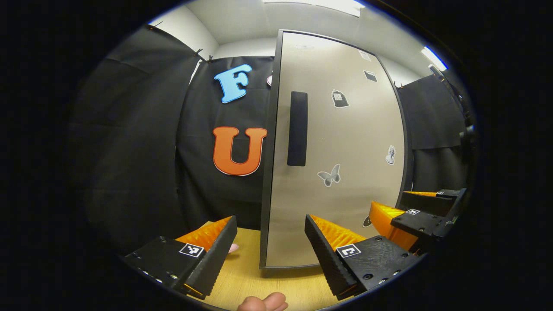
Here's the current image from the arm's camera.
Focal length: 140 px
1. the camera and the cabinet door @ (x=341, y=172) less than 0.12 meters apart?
no
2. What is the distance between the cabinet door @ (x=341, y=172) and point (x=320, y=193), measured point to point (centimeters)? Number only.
5.9
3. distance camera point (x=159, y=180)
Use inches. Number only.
21.4
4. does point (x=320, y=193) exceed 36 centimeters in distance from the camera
no
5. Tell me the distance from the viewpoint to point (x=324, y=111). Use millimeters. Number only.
242
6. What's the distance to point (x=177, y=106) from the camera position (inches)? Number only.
24.3
